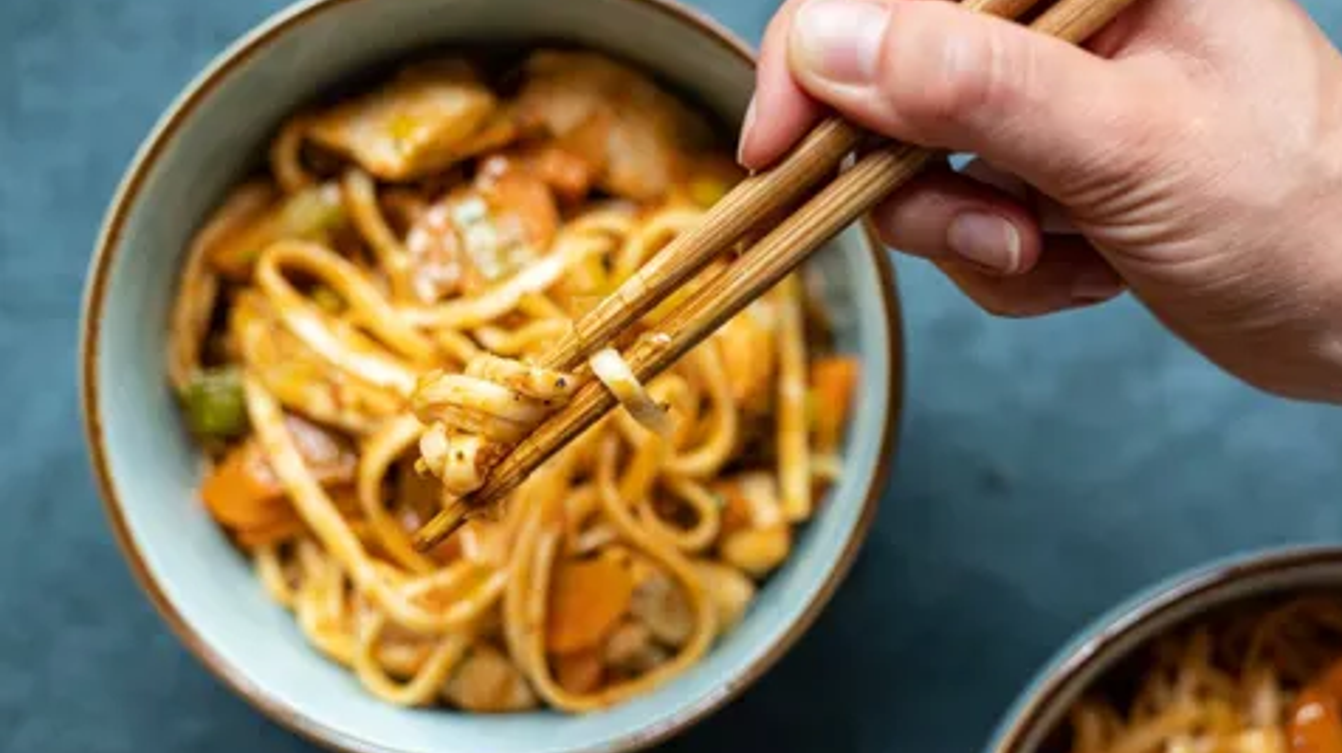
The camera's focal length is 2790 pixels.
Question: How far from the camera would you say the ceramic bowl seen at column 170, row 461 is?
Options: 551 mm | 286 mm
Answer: 551 mm

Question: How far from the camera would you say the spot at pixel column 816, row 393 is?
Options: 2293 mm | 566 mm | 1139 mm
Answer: 566 mm

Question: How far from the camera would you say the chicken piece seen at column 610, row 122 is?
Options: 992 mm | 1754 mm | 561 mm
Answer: 561 mm

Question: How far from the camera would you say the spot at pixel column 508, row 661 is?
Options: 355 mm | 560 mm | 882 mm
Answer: 560 mm

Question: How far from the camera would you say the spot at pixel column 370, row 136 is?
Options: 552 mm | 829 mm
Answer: 552 mm

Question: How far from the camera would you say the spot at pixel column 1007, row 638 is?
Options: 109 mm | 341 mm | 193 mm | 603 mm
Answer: 603 mm

